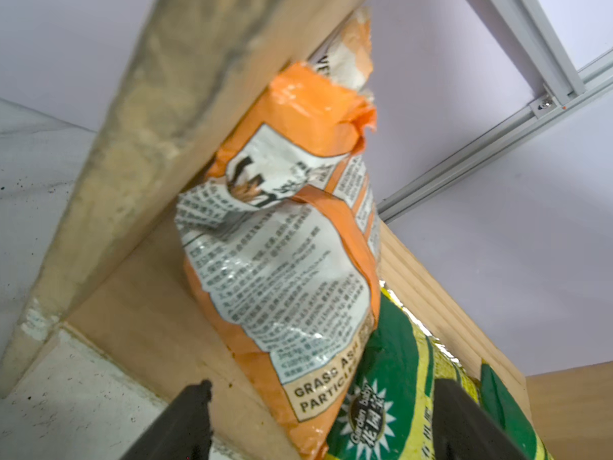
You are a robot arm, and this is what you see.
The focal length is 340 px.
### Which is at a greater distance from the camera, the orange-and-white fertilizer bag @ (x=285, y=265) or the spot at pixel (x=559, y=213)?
spot at pixel (x=559, y=213)

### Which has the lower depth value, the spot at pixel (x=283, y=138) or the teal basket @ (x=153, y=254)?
not visible

